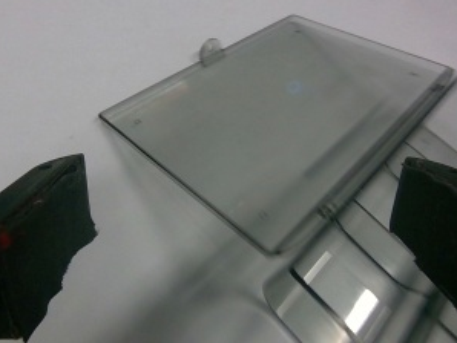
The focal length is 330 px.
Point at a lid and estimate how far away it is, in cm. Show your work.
Pixel: (272, 126)
Opposite edges: (226, 49), (368, 177)
Span in pixels = sqrt((368 - 226)^2 + (177 - 49)^2) = 191 px
Physical span ≈ 13.1 cm
Distance from the camera = focal length * physical span / span in pixels = 330 * 13.1 / 191 = 22.6 cm
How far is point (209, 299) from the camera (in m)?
0.153
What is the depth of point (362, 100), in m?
0.243
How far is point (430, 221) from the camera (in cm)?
8.1
